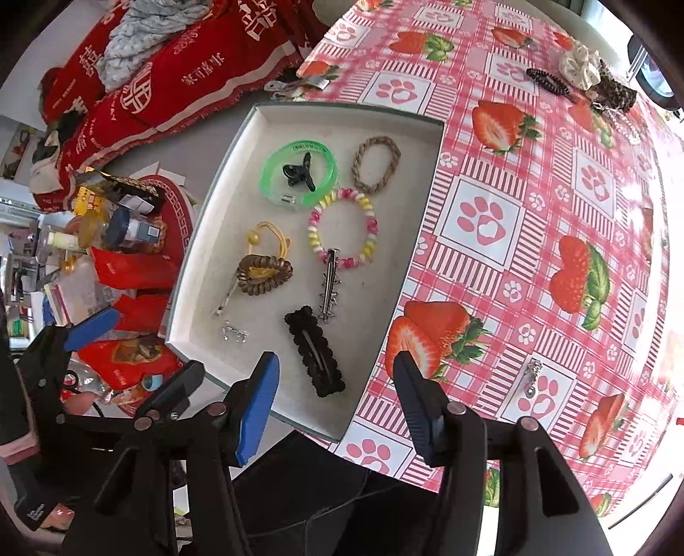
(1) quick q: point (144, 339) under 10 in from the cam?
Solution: No.
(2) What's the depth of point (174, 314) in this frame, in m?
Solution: 0.243 m.
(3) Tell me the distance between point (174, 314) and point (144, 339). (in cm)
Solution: 36.8 cm.
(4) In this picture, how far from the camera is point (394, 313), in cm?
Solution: 18.5 cm.
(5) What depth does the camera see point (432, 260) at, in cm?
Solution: 21.4 cm.
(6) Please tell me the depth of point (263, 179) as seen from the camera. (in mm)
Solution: 242 mm.
